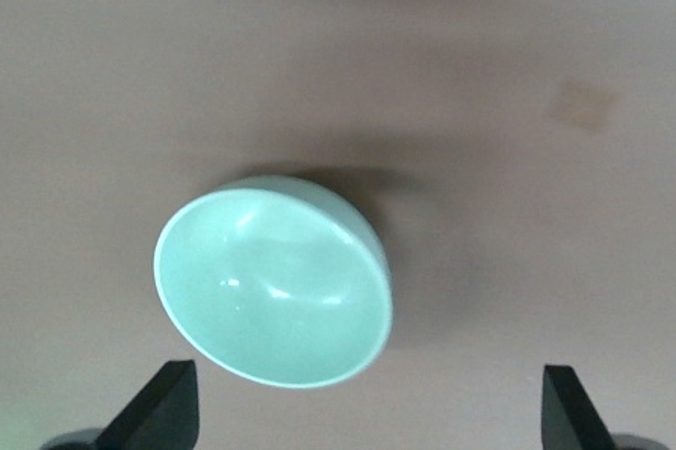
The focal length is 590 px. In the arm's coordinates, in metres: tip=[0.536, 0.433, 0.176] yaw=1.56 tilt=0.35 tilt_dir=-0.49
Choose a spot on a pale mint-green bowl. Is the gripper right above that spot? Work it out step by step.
Pale mint-green bowl: pixel (274, 274)
Where the gripper would land: (443, 142)
Error right in the picture ≈ -0.101 m
Error up in the picture ≈ -0.088 m
Picture right, in the arm's axes = (cos(yaw), sin(yaw)) = (cos(1.56), sin(1.56)) = (0.011, 1.000)
Picture up, in the arm's axes = (-sin(yaw), cos(yaw)) = (-1.000, 0.011)
Move = error right × picture right + error up × picture up = -0.101 × (0.011, 1.000) + (-0.088) × (-1.000, 0.011) = (0.087, -0.102) m
New position = tip + move = (0.536, 0.433) + (0.087, -0.102) = (0.623, 0.331) m
Distance to move = √(0.087² + (-0.102)²) = 0.134 m
Lined up (within 0.02 m)? 0.134 ≥ 0.02, so no
